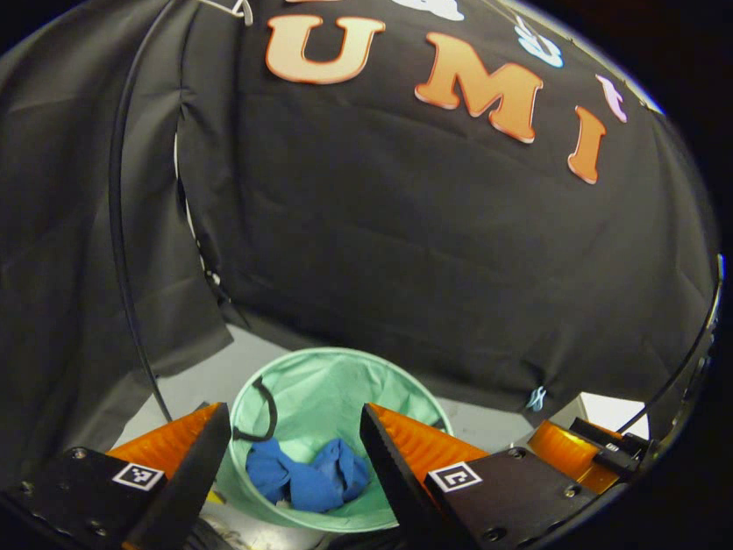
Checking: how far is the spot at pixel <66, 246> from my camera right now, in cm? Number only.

37.4

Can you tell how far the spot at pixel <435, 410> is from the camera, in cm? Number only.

45.2

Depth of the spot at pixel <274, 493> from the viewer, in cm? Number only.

37.3

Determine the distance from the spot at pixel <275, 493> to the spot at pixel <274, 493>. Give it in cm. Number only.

0.3

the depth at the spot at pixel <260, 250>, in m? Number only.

0.882

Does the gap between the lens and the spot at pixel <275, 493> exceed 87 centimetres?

no

